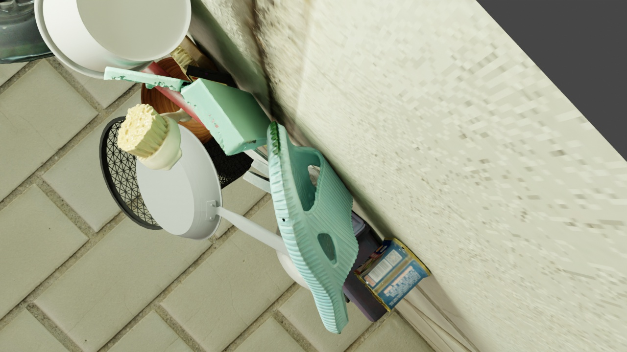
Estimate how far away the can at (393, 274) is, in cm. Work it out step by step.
Opposite edges: (369, 290), (412, 252)
Physical span ~ 6.4 cm
Span in pixels = sqrt((412 - 369)**2 + (290 - 252)**2) = 57 px
Focal length ~ 450 px
Distance from the camera = focal length * physical span / span in pixels = 450 * 6.4 / 57 = 50.5 cm
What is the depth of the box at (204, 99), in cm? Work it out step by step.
Opposite edges: (110, 67), (246, 150)
Physical span ~ 16.0 cm
Span in pixels = sqrt((246 - 110)**2 + (150 - 67)**2) = 159 px
Distance from the camera = focal length * physical span / span in pixels = 450 * 16.0 / 159 = 45.3 cm
